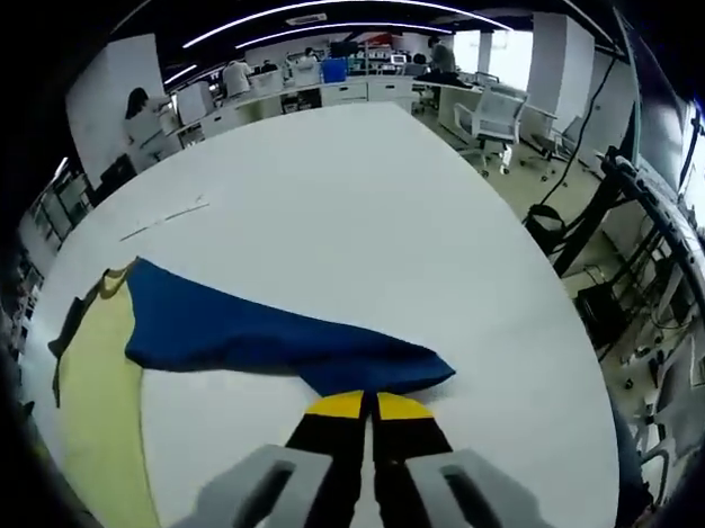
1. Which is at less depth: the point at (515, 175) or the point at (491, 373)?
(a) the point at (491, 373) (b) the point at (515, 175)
a
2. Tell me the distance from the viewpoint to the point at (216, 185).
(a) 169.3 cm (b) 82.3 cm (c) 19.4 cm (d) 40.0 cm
d
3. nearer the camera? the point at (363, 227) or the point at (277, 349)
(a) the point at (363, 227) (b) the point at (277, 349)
b
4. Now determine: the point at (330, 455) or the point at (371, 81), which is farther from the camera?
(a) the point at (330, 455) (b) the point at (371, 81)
b
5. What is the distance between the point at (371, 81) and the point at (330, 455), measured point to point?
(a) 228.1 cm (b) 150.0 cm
a
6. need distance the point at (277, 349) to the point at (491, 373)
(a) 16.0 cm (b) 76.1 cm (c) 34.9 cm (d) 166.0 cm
a
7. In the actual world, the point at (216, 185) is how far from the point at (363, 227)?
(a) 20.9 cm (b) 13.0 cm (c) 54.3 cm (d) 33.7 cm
d
